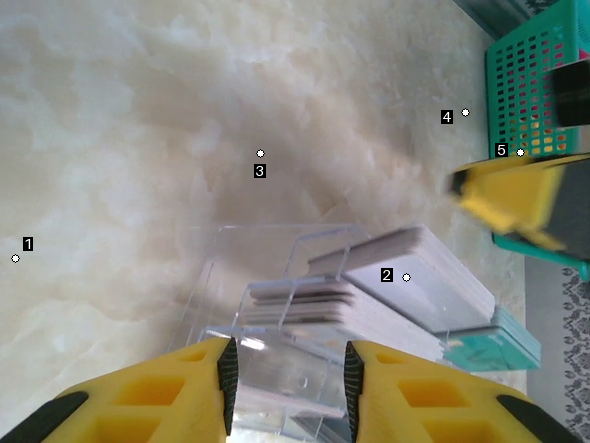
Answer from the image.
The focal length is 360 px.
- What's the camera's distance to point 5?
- 46 cm from the camera.
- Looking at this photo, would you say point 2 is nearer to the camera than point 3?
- yes
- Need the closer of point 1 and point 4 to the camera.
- Point 1, by the look of it.
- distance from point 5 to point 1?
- Estimated: 53 cm.
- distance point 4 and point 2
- Close to 39 cm.
